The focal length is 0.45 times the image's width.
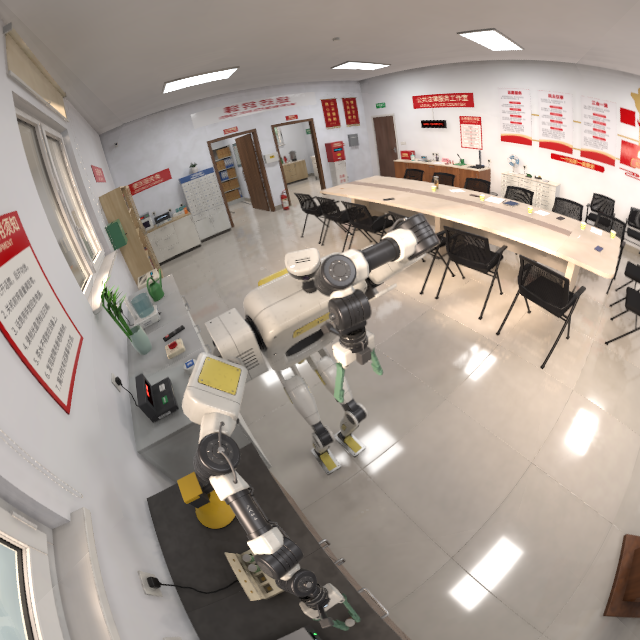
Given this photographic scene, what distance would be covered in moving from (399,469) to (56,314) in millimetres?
2015

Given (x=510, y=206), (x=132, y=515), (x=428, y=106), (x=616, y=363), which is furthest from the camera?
(x=428, y=106)

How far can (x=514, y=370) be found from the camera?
197.6 centimetres

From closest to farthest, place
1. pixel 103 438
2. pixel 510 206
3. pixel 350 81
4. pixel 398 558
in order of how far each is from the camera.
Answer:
pixel 103 438, pixel 398 558, pixel 510 206, pixel 350 81

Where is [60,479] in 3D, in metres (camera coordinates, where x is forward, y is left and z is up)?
(0.436, 0.645, -0.396)

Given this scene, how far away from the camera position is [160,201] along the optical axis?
5259 millimetres

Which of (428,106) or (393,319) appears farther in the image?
(428,106)

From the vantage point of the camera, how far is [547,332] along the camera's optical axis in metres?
2.189

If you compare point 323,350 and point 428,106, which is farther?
point 428,106

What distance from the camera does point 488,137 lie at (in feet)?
14.782

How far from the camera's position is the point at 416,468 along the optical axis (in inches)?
62.24

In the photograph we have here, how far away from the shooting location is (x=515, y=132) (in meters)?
3.930

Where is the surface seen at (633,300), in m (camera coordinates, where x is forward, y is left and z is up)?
(1.565, -2.926, 0.182)

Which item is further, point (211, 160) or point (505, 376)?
point (211, 160)

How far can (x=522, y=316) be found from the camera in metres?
2.436

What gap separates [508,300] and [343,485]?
249.2 centimetres

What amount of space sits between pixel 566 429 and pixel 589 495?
537 millimetres

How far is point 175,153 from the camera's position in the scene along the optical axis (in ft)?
16.249

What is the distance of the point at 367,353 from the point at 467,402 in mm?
1634

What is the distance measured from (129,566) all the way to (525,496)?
1964 mm

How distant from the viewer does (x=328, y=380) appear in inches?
55.21

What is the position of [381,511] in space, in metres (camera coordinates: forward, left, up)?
(1.407, -0.356, -1.110)

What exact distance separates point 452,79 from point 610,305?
214.72 inches
